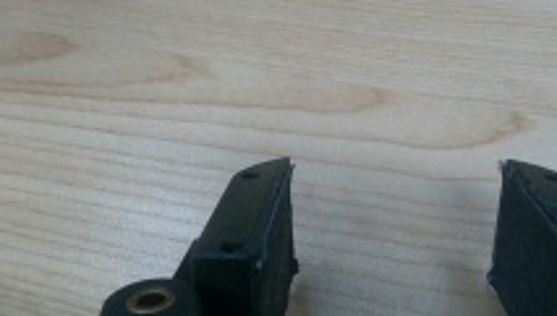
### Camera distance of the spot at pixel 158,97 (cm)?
14.6

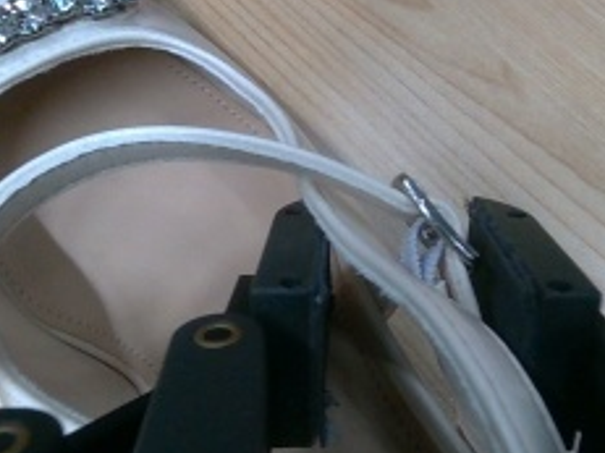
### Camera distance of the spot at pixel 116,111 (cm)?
16.0

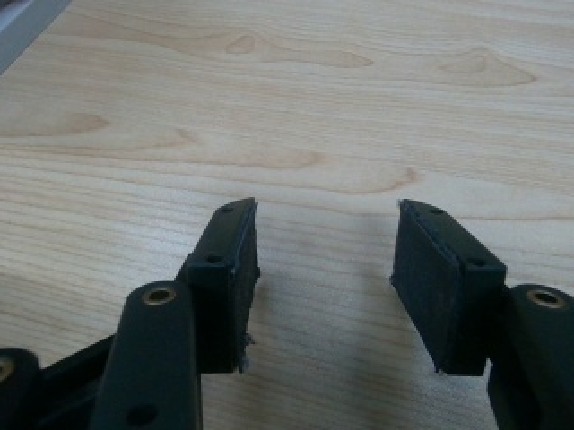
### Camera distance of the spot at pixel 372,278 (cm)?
11.5

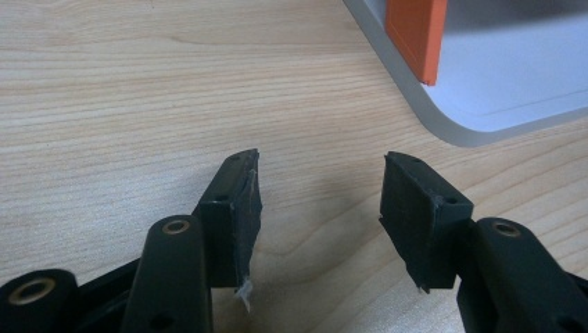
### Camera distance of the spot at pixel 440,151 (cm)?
13.4

